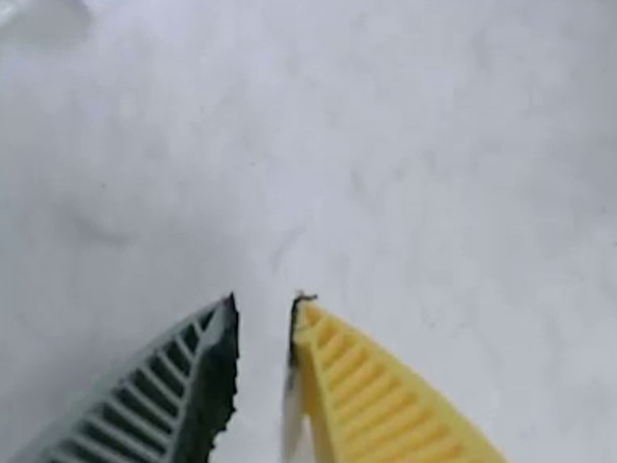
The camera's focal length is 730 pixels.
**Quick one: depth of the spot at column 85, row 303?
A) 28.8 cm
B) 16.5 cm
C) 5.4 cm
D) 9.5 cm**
B

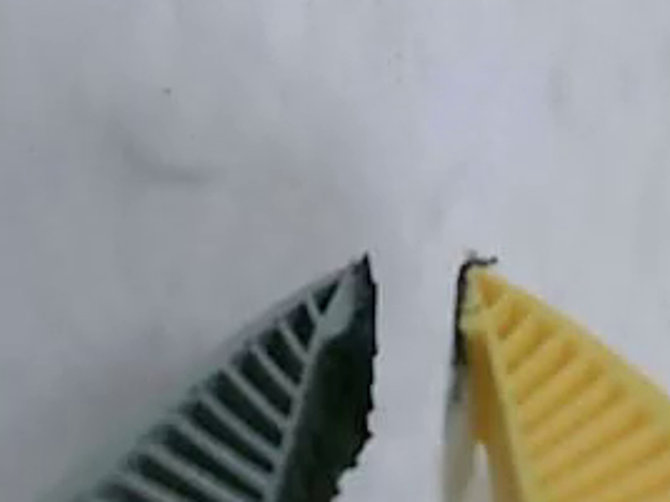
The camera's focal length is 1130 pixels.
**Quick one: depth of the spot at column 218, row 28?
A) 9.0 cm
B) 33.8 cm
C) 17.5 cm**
C

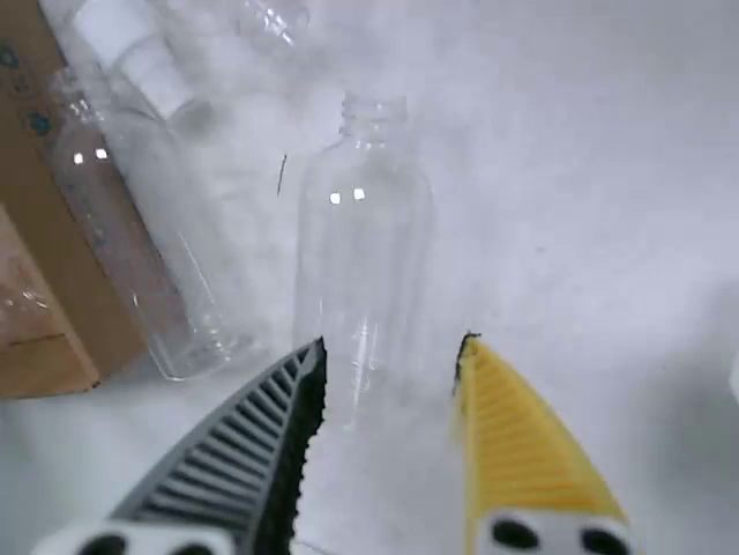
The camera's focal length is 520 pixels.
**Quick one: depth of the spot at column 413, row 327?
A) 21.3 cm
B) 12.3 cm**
A

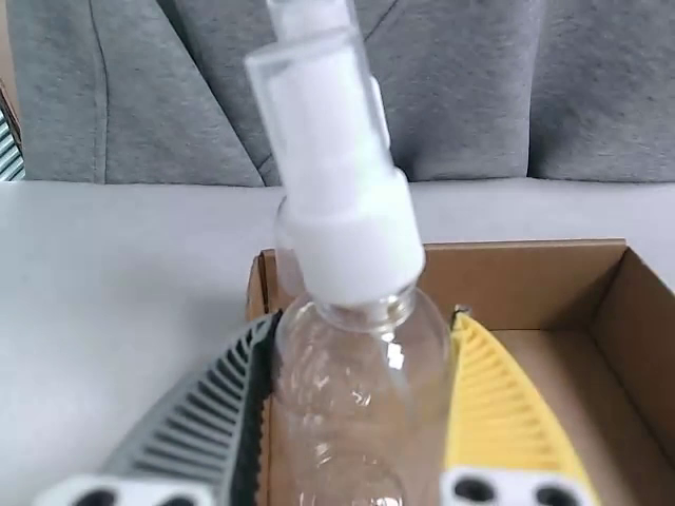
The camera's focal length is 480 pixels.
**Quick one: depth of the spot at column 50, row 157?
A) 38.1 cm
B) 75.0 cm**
A

